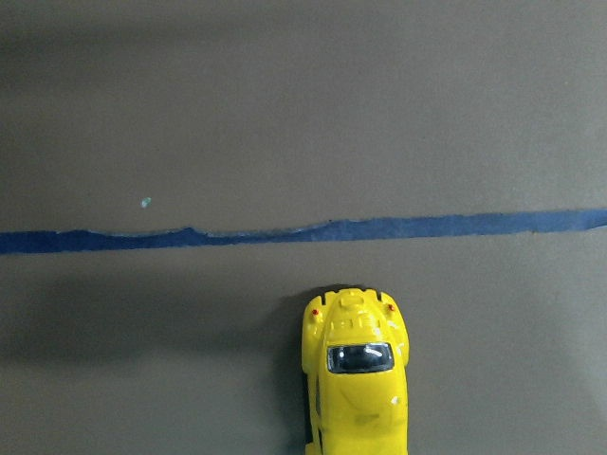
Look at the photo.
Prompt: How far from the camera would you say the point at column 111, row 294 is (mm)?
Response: 193 mm

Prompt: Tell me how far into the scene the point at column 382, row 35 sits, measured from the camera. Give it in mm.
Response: 179 mm

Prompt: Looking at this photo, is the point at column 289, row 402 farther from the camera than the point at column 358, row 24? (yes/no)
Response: yes

